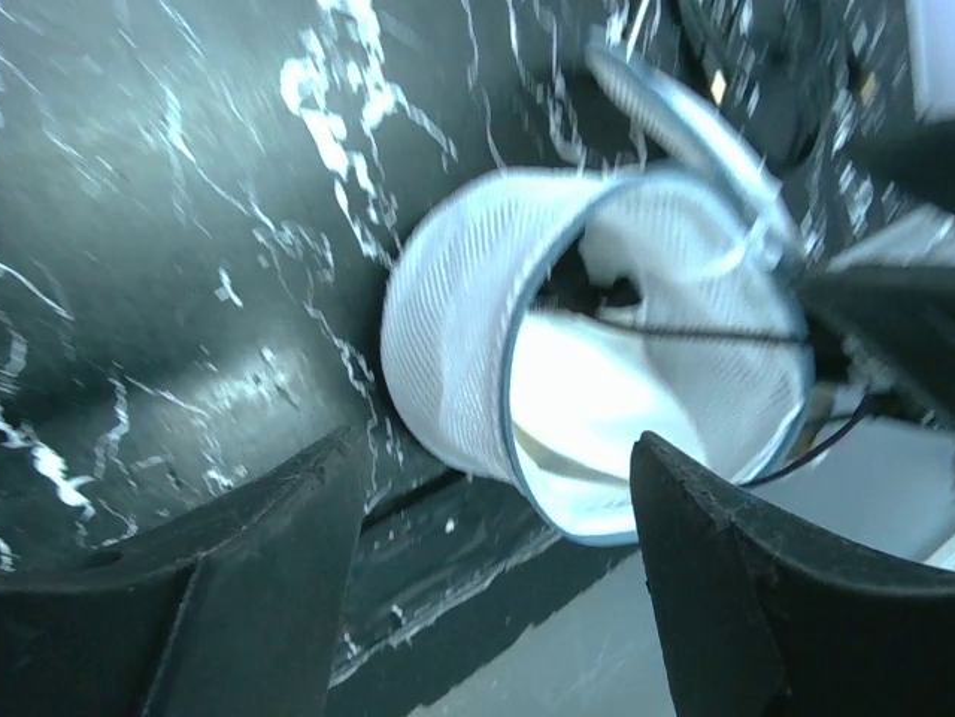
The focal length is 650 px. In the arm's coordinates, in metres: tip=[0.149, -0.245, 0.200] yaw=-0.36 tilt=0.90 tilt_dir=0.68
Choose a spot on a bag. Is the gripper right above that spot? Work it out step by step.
Bag: at (460, 336)
Where the gripper would land: (290, 357)
Error right in the picture: about 0.041 m
Error up in the picture: about 0.016 m
Picture right, in the arm's axes = (cos(yaw), sin(yaw)) = (cos(-0.36), sin(-0.36)) = (0.936, -0.352)
Picture up, in the arm's axes = (-sin(yaw), cos(yaw)) = (0.352, 0.936)
Move = error right * picture right + error up * picture up = 0.041 * (0.936, -0.352) + 0.016 * (0.352, 0.936) = (0.044, 0.001) m
New position = tip + move = (0.149, -0.245) + (0.044, 0.001) = (0.193, -0.244) m
Length of the move = sqrt(0.044^2 + 0.001^2) = 0.044 m
Lined up (within 0.02 m)? 0.044 >= 0.02, so no
